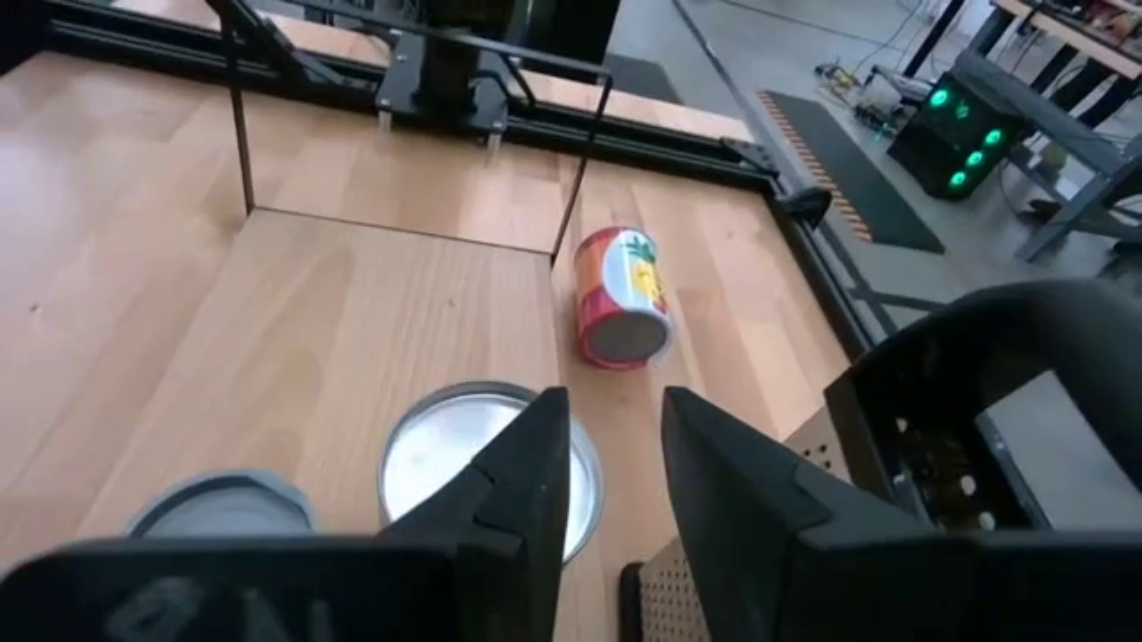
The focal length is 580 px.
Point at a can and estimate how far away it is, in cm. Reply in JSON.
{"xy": [625, 318], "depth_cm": 37.7}
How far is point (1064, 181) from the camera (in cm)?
317.7
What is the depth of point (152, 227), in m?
0.397
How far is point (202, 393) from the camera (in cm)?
27.2
